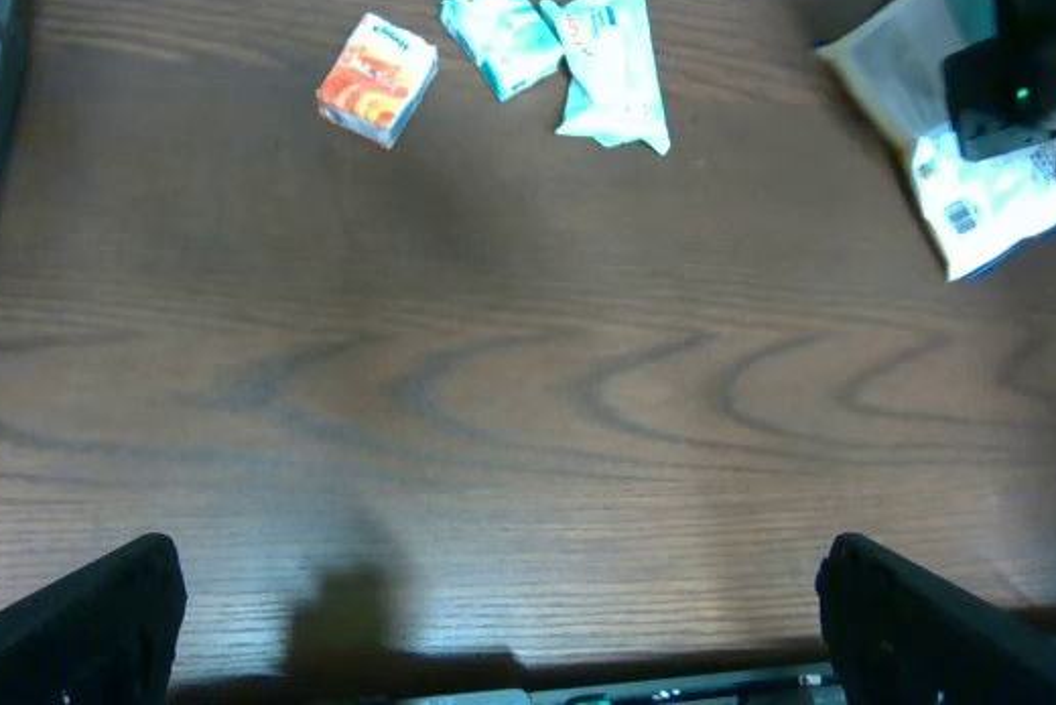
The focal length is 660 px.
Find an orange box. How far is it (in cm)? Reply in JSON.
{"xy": [388, 63], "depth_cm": 42.1}
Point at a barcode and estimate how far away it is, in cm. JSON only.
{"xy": [961, 214], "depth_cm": 48.3}
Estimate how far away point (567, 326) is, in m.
0.43
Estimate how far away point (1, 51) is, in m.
0.38
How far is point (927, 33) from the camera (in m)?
0.49
